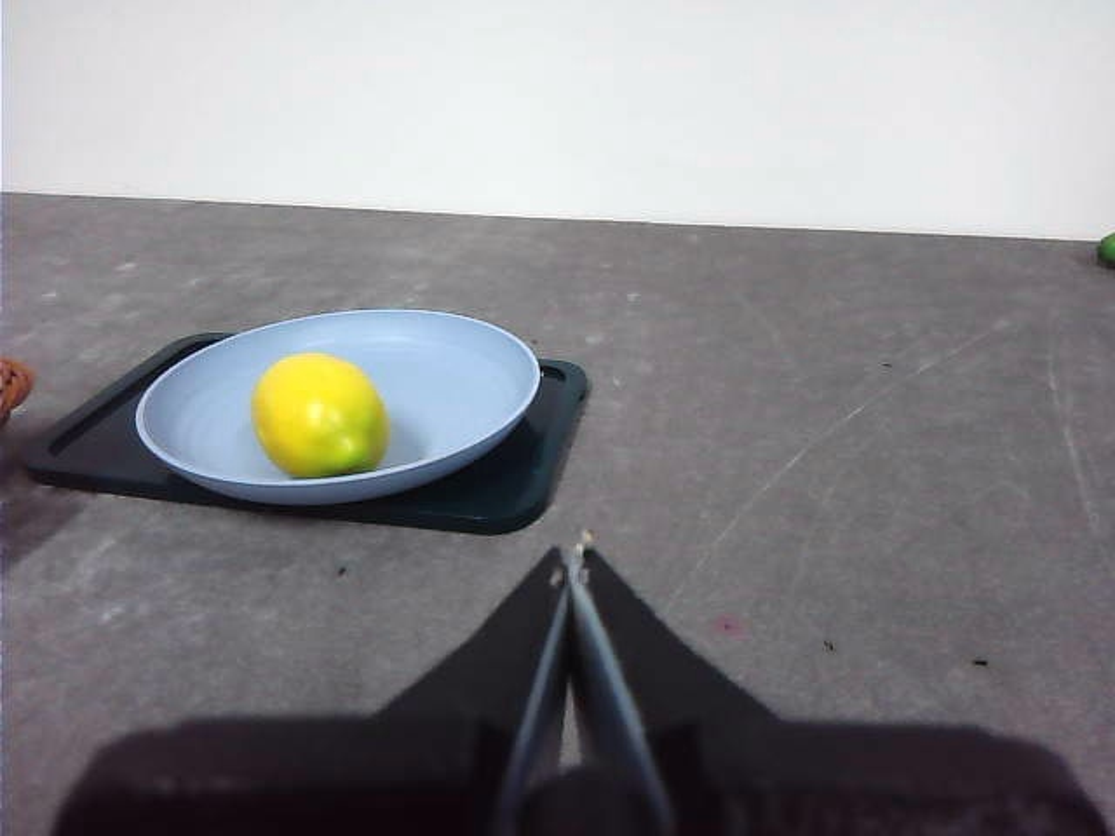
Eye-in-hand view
### Using the plate located at (455, 378) as the anchor, say whether the wicker basket located at (18, 378) is right or left of it in the image.
left

### Quick check: is the lemon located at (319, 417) too wide for fingers that open to 0.1 metres?
no

### what move in the camera's directions, left/right, up/down and forward/back, gets the lemon located at (319, 417) to where the black tray located at (91, 451) is? Use metres.
left: 0.136 metres, down: 0.018 metres, forward: 0.060 metres

